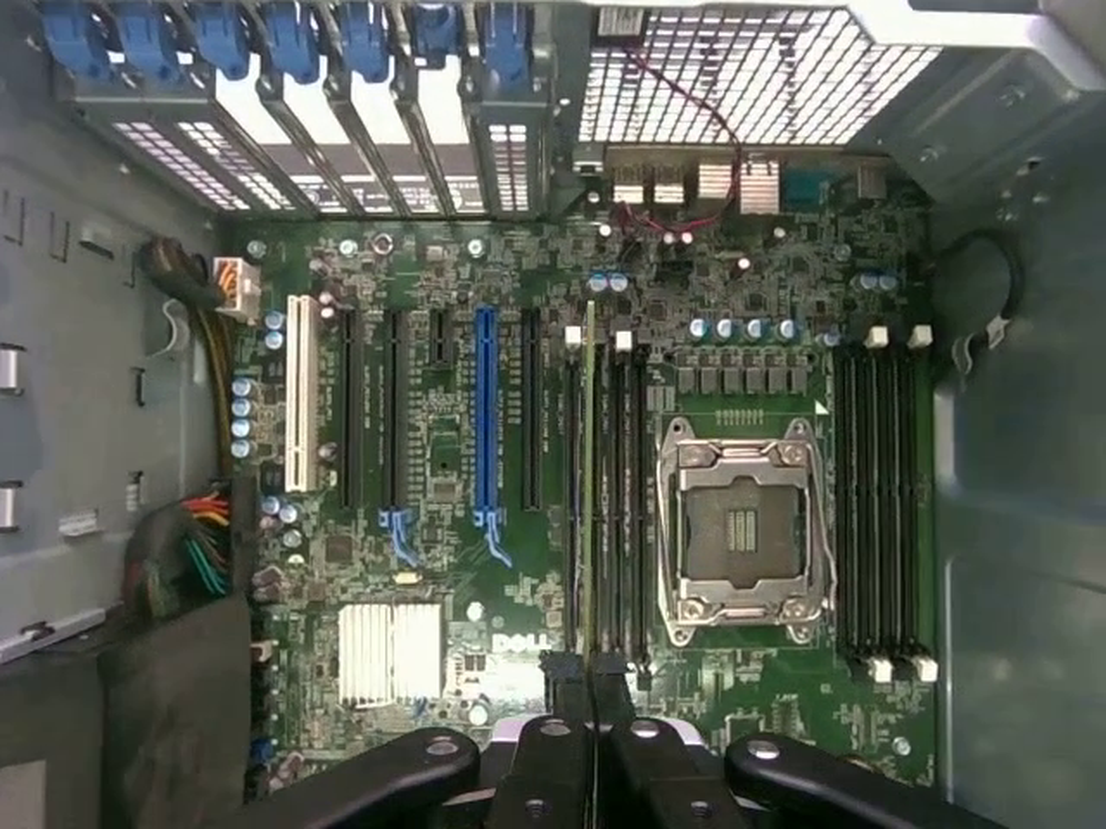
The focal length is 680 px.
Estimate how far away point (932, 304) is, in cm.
31.7
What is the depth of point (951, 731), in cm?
30.4
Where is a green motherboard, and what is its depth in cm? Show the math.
Location: (505, 375)
Edges: (266, 501), (930, 483)
Span in the image = sqrt((930 - 266)^2 + (501 - 483)^2) = 664 px
Real span ≈ 30.1 cm
Distance = focal length * real span / span in the image = 680 * 30.1 / 664 = 30.8 cm
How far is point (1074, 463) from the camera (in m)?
0.229
